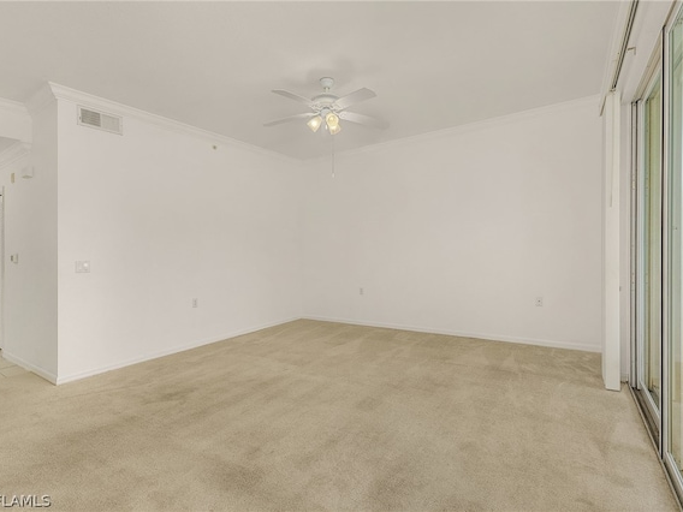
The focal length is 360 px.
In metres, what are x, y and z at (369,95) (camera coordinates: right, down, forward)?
(0.23, -1.27, 2.80)

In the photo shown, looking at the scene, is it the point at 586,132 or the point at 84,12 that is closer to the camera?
the point at 84,12

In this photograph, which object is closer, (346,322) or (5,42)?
(5,42)

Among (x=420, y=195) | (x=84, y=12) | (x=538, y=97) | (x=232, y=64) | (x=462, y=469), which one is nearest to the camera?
(x=462, y=469)

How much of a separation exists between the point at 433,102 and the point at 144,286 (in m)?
3.80

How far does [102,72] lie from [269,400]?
3.14 meters

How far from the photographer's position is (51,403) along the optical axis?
2.94m

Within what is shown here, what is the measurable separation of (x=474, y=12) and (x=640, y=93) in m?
1.64

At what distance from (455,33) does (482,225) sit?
2.51 metres

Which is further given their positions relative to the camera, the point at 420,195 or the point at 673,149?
the point at 420,195

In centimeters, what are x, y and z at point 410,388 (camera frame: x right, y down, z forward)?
(59, 114, 303)

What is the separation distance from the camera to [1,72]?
122 inches

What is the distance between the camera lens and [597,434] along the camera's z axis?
7.26 ft

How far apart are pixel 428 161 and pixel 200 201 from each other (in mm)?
3122

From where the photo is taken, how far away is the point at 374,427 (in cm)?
239

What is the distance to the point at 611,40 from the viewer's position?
262 centimetres

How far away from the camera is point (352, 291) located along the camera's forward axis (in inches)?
227

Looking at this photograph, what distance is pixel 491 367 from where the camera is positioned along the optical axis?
11.5 feet

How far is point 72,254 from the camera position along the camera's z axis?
3487 mm

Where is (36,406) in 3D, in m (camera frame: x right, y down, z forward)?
(-2.41, 1.20, 2.88)

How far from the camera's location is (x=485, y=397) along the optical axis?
9.23 feet

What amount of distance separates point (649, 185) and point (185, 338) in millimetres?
4949

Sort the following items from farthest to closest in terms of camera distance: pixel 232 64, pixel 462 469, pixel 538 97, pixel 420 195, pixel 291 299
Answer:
pixel 291 299
pixel 420 195
pixel 538 97
pixel 232 64
pixel 462 469
